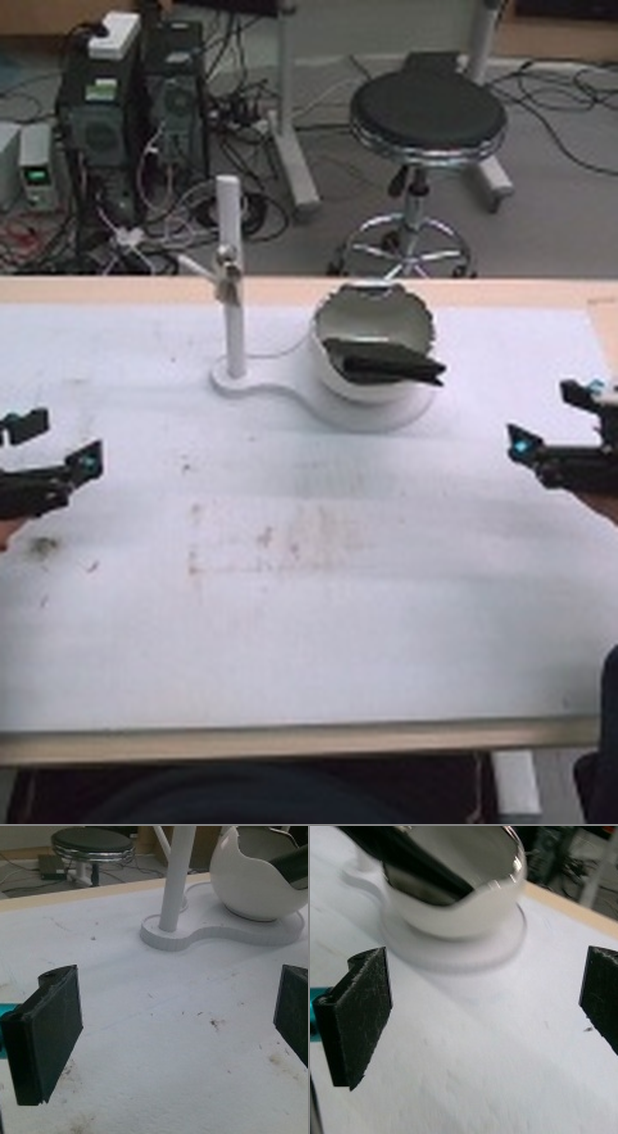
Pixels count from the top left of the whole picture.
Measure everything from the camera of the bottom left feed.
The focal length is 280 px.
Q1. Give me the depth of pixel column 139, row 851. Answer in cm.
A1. The camera is 279.6cm from pixel column 139, row 851.

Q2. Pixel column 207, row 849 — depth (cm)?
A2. The depth is 272.4cm.

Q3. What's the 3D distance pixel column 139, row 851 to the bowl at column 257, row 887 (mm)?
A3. Roughly 2771mm.

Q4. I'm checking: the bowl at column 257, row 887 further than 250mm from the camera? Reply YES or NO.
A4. YES

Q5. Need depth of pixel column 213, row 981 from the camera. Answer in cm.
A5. Around 27.0cm.

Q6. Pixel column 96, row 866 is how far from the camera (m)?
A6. Roughly 1.087m.

